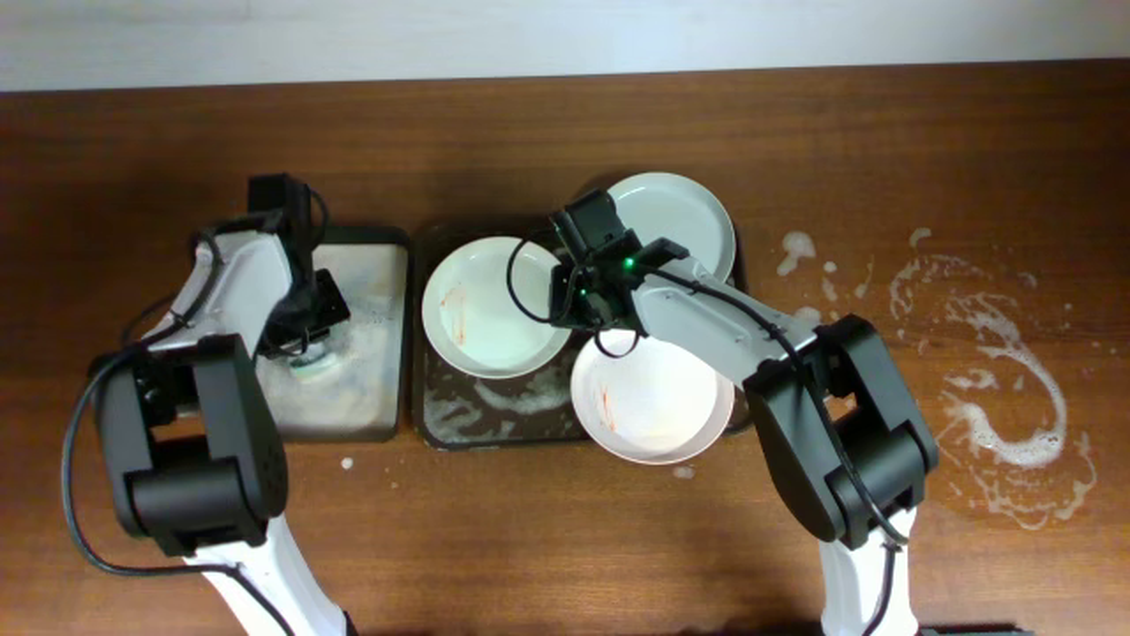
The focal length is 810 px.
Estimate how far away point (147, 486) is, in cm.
50.3
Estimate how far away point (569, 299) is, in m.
0.862
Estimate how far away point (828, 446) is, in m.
0.508
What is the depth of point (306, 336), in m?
0.848
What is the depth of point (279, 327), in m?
0.829
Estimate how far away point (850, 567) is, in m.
0.575
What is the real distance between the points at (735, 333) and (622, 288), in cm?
13.9
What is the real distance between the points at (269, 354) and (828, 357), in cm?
56.9
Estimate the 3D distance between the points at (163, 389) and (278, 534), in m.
0.131
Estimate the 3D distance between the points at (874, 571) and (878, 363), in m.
0.166
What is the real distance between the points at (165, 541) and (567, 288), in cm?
46.5
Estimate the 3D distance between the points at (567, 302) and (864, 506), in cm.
41.6
